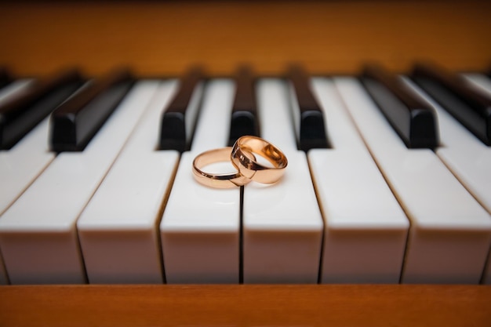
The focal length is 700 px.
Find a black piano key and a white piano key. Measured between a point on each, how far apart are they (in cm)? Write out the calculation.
Black piano key: pixel (307, 113), depth ≈ 28.4 cm
White piano key: pixel (354, 204), depth ≈ 24.1 cm
Gap in the image plane ≈ 3.7 cm
Depth gap = 28.4 - 24.1 = 4.3 cm
Total distance = √(gap in the image plane² + depth gap²) = √(3.7² + 4.3²) = 5.7 cm
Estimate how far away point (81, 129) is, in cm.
28.4
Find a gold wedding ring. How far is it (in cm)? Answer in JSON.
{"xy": [217, 176], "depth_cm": 24.9}
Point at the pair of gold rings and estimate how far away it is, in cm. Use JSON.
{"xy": [241, 164], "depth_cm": 25.1}
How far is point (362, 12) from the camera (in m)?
0.346
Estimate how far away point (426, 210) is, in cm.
23.8
